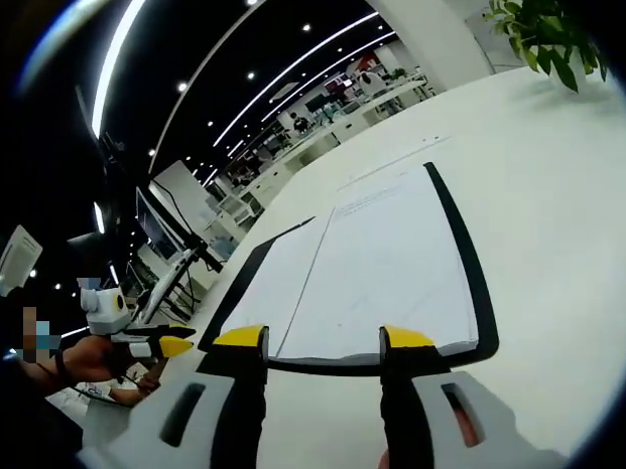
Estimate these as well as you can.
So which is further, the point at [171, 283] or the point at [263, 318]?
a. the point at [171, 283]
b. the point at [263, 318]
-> a
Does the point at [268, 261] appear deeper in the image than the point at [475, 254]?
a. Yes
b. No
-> a
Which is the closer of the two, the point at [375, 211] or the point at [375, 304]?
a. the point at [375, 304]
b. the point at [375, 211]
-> a
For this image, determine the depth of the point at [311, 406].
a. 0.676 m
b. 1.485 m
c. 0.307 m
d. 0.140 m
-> d
